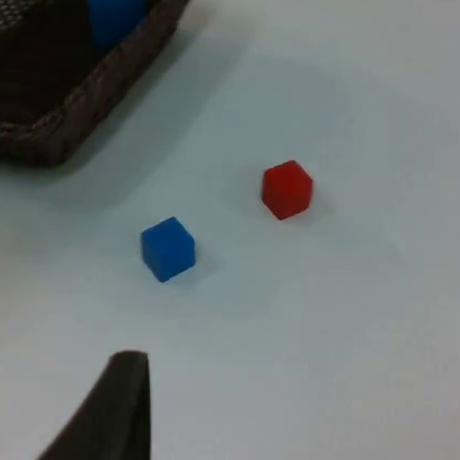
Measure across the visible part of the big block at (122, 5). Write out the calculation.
True size ≈ 5.1 cm
Opposite edges: (89, 10), (145, 2)
Apparent size = √((145 − 89)² + (10 − 2)²) = 57 px
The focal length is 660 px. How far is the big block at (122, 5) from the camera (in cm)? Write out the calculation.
Distance from the camera = focal length × true size ÷ apparent size = 660 × 5.1 ÷ 57 = 59.1 cm
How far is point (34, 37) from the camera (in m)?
0.66
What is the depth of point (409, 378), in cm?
41.5
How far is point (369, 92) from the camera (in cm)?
60.3
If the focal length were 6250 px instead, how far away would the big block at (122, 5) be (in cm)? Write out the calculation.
Distance from the camera = focal length × true size ÷ apparent size = 6250 × 5.1 ÷ 57 = 559.2 cm
